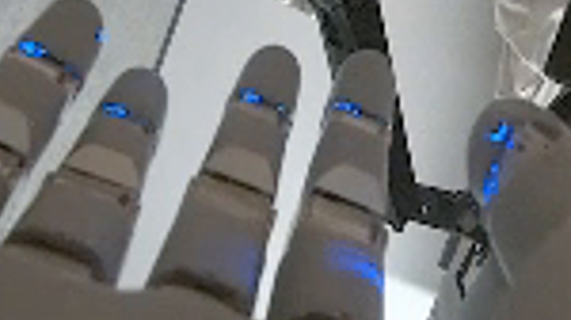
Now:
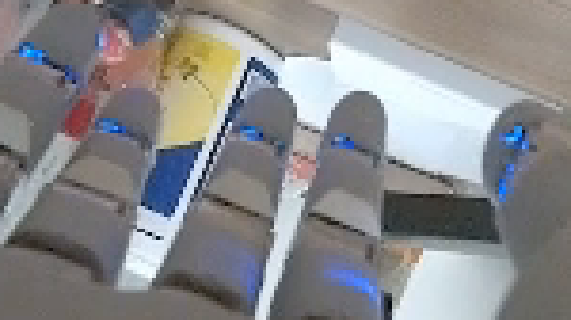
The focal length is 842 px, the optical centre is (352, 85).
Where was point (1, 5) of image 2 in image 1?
out of view
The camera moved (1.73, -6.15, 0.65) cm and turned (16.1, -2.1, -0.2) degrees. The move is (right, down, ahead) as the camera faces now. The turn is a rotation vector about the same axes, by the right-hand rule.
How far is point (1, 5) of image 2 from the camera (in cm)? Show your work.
Match in image 1: out of view, so can't triangulate
Depth ≈ 75.4 cm
